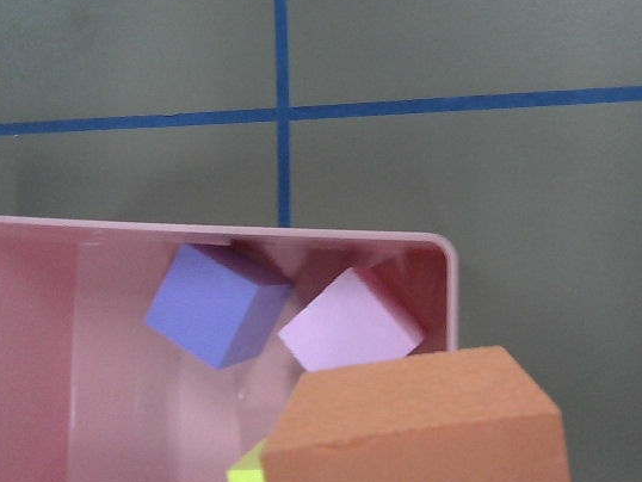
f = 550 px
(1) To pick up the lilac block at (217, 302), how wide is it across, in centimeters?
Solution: Around 8.1 cm
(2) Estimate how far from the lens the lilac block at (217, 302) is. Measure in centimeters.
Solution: Around 35.4 cm
